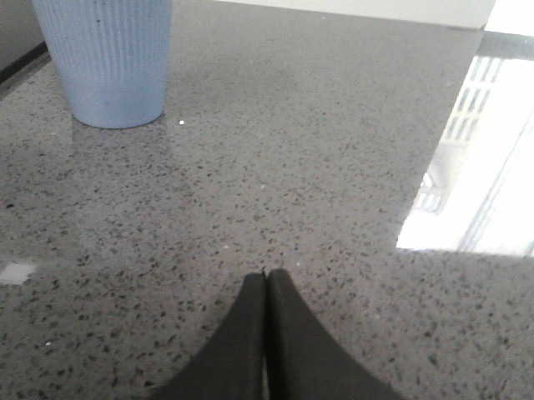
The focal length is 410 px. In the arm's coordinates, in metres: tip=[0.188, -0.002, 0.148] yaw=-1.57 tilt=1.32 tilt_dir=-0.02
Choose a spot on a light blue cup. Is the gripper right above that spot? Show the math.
Light blue cup: pixel (108, 45)
Spot straight below the gripper: (265, 368)
Offset right in the image: about -0.084 m
Offset up in the image: about 0.139 m
Image right, in the arm's axes = (cos(yaw), sin(yaw)) = (cos(-1.57), sin(-1.57)) = (0.001, -1.000)
Image up, in the arm's axes = (-sin(yaw), cos(yaw)) = (1.000, 0.001)
Move = offset right * image right + offset up * image up = -0.084 * (0.001, -1.000) + 0.139 * (1.000, 0.001) = (0.139, 0.084) m
Goal = tip + move = (0.188, -0.002) + (0.139, 0.084) = (0.327, 0.082) m
Length of the move = sqrt(0.139^2 + 0.084^2) = 0.162 m
Lined up (within 0.02 m)? 0.162 >= 0.02, so no
